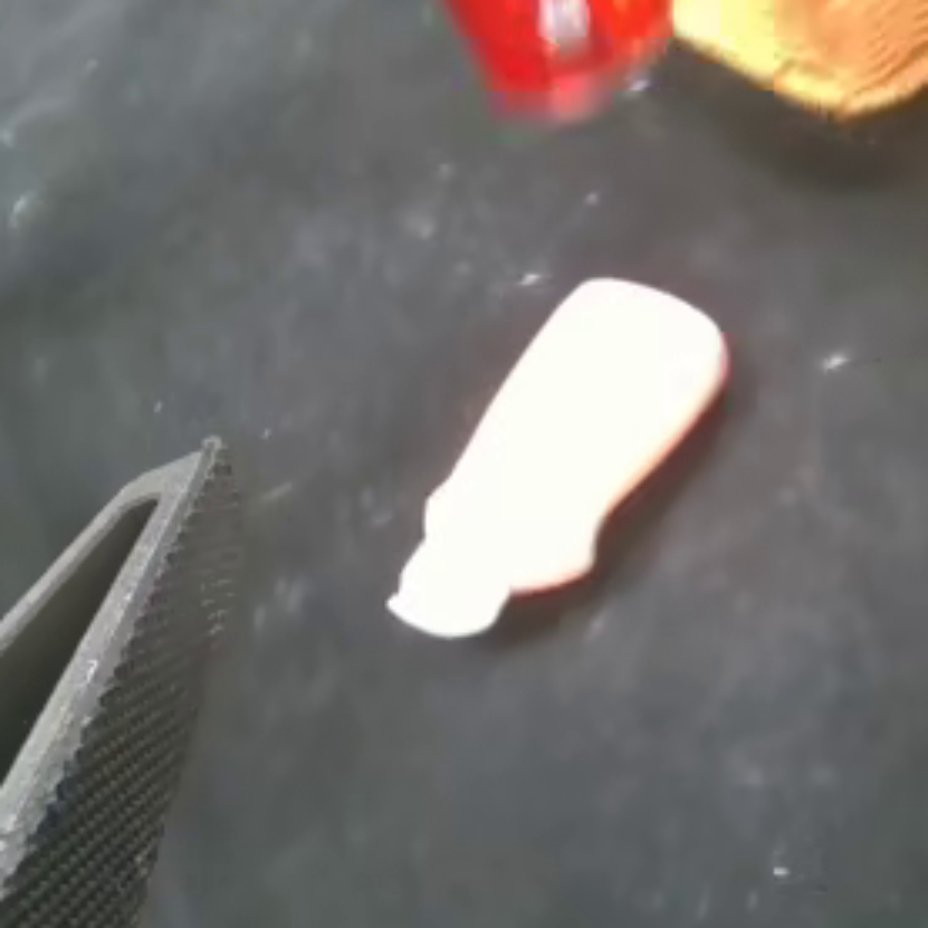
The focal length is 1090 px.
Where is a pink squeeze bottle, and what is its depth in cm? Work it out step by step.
Pixel: (621, 366)
Edges: (432, 633), (673, 298)
Apparent size = √((673 - 432)² + (633 - 298)²) = 413 px
Actual size ≈ 11.9 cm
Depth = focal length × actual size / apparent size = 1090 × 11.9 / 413 = 31.4 cm
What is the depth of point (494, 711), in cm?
30.2
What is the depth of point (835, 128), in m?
0.36
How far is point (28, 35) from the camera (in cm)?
61.1
